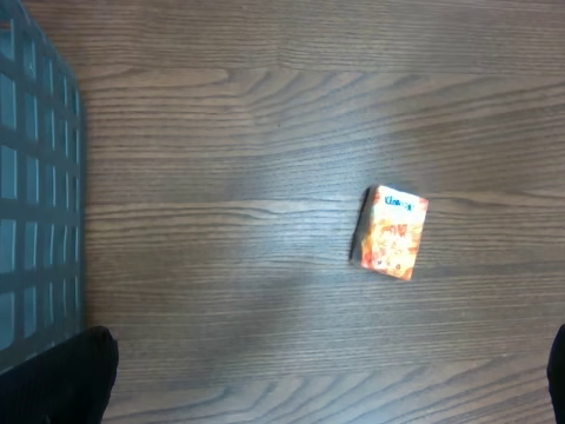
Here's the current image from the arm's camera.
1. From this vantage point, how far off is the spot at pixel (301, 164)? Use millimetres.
356 millimetres
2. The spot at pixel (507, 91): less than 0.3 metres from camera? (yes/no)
No
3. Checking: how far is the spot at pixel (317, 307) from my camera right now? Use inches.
13.7 inches
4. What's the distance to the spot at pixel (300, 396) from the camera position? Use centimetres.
34.1 centimetres
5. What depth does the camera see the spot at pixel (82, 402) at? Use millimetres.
88 millimetres
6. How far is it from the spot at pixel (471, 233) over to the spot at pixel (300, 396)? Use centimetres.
22.2 centimetres
